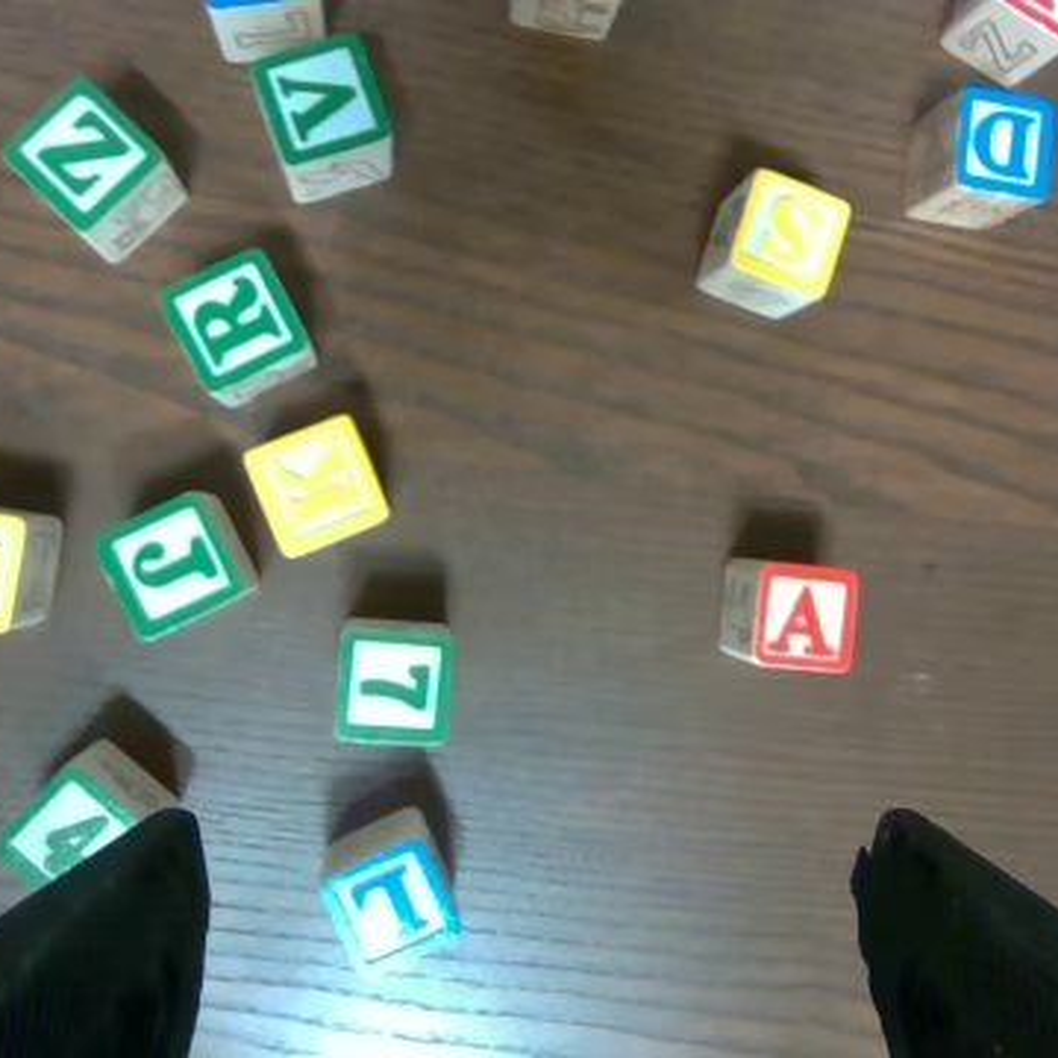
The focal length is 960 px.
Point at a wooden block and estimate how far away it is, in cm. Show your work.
Position in the image: (386, 880)
Opposite edges: (361, 830), (417, 957)
Size in pixels = √((417 − 361)² + (957 − 830)²) = 139 px
True size ≈ 3.7 cm
Depth = focal length × true size / size in pixels = 960 × 3.7 / 139 = 25.6 cm
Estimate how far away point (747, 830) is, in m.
0.299
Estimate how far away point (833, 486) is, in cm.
30.2
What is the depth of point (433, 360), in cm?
28.4
